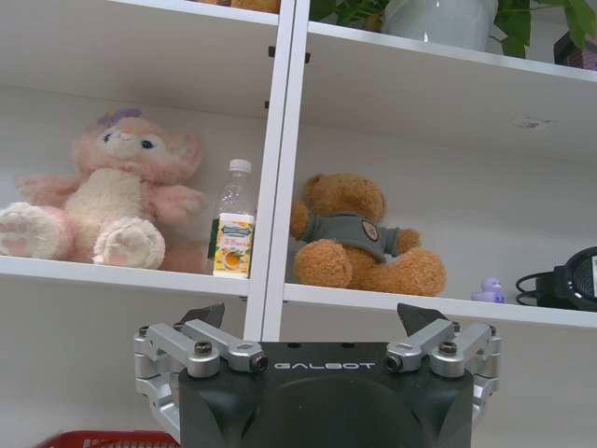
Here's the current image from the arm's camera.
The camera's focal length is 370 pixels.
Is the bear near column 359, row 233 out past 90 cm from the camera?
no
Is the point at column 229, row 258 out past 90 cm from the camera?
no
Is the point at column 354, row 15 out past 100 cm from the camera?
no
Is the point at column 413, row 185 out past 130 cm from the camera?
no
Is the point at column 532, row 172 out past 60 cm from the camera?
yes
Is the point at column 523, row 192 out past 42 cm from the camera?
yes
